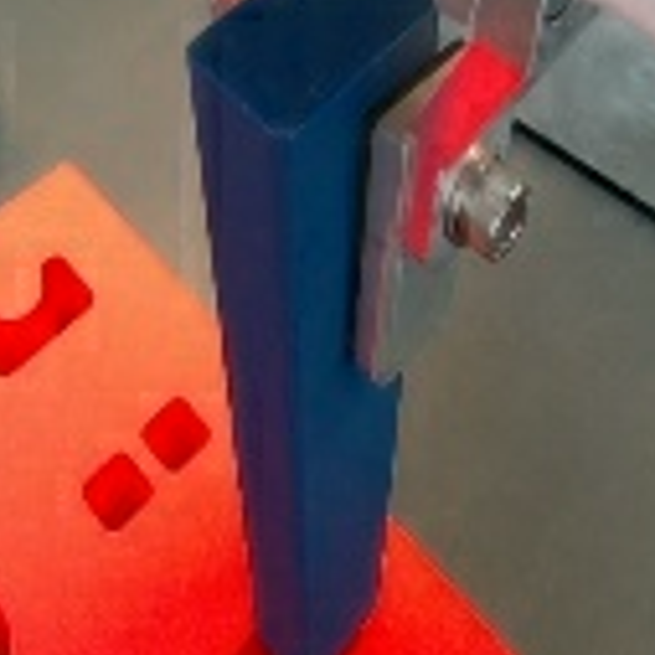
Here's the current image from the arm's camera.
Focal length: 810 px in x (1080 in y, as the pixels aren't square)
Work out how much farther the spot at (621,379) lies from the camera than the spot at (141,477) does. about 9.7 cm
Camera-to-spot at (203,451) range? about 26.6 cm
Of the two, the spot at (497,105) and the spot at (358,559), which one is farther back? the spot at (358,559)
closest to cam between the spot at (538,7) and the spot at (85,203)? the spot at (538,7)
